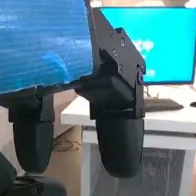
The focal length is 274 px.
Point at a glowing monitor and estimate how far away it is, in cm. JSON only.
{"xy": [163, 45], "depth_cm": 121.7}
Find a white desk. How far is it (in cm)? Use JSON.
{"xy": [163, 121], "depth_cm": 115.1}
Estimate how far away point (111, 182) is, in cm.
157.1
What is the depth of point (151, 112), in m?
1.240
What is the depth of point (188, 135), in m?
1.174
